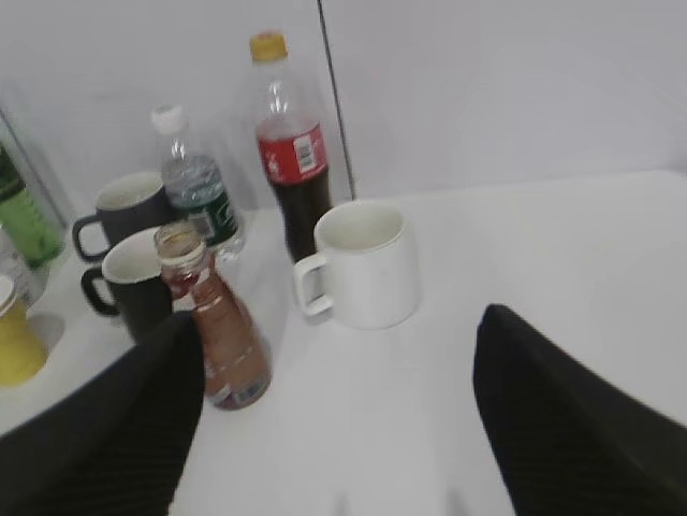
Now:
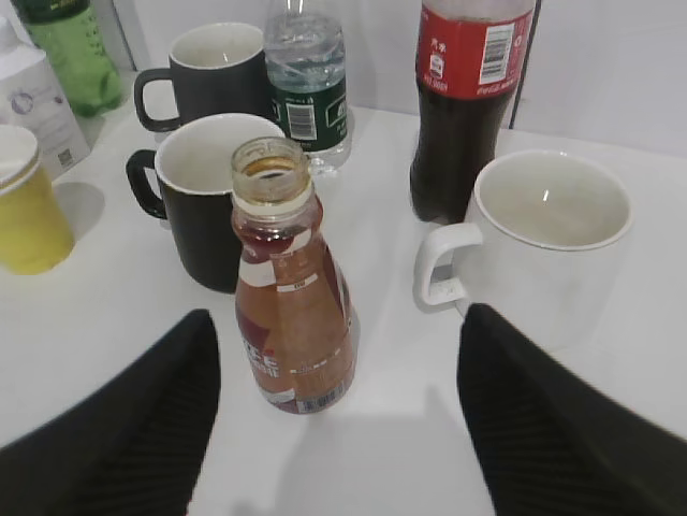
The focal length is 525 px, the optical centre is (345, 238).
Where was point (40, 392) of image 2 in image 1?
hidden
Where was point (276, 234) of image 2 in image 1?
[188, 274]
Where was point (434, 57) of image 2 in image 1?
[270, 164]
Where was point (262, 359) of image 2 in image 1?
hidden
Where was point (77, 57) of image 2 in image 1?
[21, 225]
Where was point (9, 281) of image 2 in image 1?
[2, 393]
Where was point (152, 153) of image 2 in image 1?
[98, 267]
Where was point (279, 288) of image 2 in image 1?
[199, 309]
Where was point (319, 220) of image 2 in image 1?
[213, 263]
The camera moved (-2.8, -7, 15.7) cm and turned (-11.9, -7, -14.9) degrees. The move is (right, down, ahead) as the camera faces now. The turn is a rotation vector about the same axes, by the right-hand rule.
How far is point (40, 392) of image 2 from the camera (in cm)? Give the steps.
Match in image 1: hidden, so can't triangulate
Depth by eye ≈ 30.5 cm
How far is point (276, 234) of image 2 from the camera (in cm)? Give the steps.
Match in image 1: (188, 274)
Lens distortion: small
Corrected for the turn = (188, 274) rotated by (11.9, 7, 14.9) degrees = (264, 133)
Shift in y = 133 - 234 = -101 px
Pixels from centre = 133 - 238 = -105 px
Depth = (focal length · move down - pixels from centre · move ahead) / shift = (525 · (-7) - (-105) · 15.7) / (-101) = (-3675 - (-1648.5)) / (-101) = -2026.5 / (-101) = 20.1 cm
